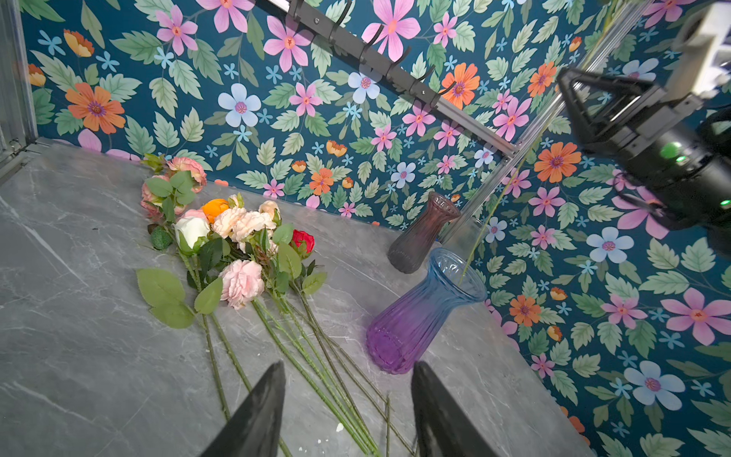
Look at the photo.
How far away is the pink peony seen at (242, 273) from the hand's fingertips? [mm] Reply in plain English.
Approximately 354mm.
Fingertips: closer than 630mm to the vase seen at (402, 332)? Write 1 for yes and 0 for no.
1
